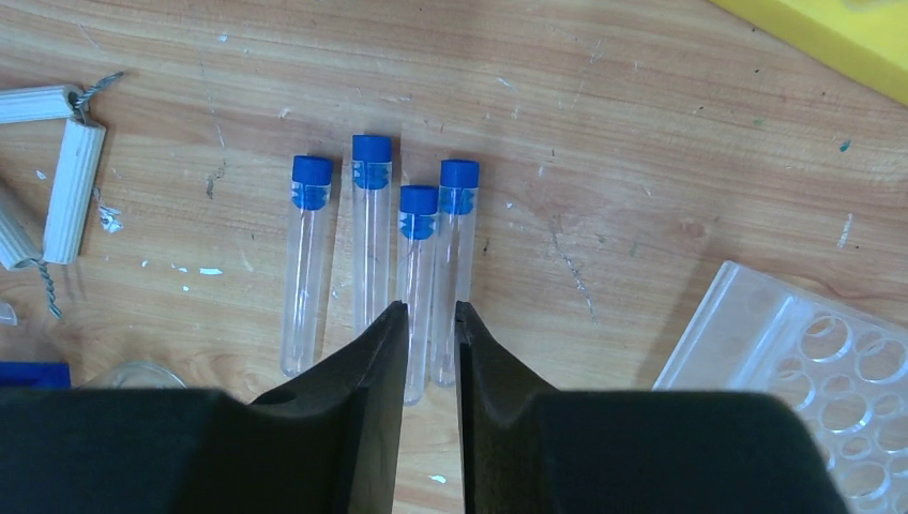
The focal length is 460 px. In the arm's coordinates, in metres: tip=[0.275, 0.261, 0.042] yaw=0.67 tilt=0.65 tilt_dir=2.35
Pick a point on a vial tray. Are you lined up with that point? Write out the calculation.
Vial tray: at (815, 343)
Spot straight below the gripper: (438, 296)
Error right in the image ~ 0.123 m
Error up in the image ~ -0.008 m
Image right, in the arm's axes = (cos(yaw), sin(yaw)) = (cos(0.67), sin(0.67)) = (0.784, 0.621)
Image up, in the arm's axes = (-sin(yaw), cos(yaw)) = (-0.621, 0.784)
Move = error right * image right + error up * image up = 0.123 * (0.784, 0.621) + (-0.008) * (-0.621, 0.784) = (0.101, 0.070) m
Goal = tip + move = (0.275, 0.261) + (0.101, 0.070) = (0.376, 0.331) m
Distance to move = sqrt(0.101**2 + 0.070**2) = 0.123 m
Lined up (within 0.02 m)? 0.123 >= 0.02, so no
